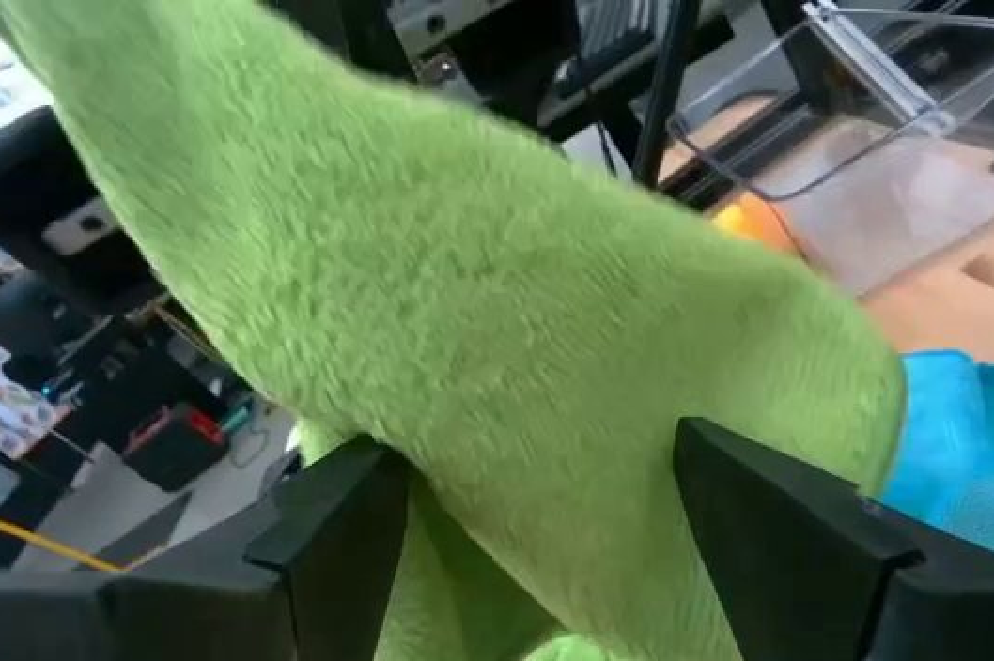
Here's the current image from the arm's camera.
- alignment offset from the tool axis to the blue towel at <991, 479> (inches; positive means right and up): (+7, -3)
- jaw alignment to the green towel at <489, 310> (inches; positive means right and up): (+0, +1)
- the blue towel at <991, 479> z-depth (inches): 9
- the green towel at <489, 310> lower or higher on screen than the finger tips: higher
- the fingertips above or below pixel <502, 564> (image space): above
